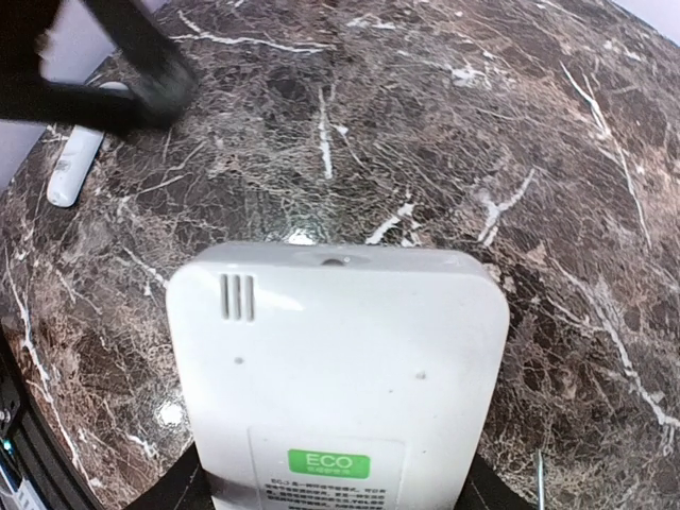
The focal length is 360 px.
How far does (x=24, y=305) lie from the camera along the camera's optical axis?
0.904ft

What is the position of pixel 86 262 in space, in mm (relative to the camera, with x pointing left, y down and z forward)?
(213, 6, 270)

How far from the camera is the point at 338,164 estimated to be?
24.9 cm

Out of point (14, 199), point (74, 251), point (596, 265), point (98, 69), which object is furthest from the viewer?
point (98, 69)

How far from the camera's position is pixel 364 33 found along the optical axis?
28.2cm

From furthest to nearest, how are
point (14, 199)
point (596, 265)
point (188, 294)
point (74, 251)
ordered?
point (14, 199) → point (74, 251) → point (596, 265) → point (188, 294)

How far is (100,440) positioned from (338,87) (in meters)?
0.341

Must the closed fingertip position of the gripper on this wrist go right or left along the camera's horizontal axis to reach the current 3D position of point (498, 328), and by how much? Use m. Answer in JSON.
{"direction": "right", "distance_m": 0.026}

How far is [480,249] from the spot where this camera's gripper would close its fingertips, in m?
0.163

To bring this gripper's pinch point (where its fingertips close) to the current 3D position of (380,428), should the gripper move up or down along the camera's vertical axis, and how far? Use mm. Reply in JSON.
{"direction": "up", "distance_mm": 23}

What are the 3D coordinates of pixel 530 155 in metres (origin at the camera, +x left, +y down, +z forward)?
(-0.142, -0.071, 0.225)

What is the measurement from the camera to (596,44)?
0.240m

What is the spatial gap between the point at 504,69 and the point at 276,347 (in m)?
0.296

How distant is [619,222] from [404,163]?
164mm

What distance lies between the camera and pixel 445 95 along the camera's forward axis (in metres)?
0.249

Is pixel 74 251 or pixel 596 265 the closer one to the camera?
pixel 596 265

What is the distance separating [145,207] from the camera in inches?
10.71

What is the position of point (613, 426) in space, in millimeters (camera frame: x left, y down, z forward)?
(-182, 110, 166)

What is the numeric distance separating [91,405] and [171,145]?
0.751 ft

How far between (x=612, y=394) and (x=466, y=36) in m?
0.300

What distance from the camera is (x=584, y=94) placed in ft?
0.753

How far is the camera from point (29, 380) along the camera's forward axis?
25.2 centimetres

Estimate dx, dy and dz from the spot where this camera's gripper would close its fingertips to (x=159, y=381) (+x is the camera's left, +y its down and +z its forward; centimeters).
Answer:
(12.1, 3.8, 13.6)

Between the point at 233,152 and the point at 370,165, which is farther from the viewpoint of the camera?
the point at 233,152

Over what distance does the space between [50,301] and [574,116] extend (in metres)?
0.478

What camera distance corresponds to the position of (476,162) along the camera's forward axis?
0.231 meters

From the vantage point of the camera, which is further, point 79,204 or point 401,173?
point 79,204
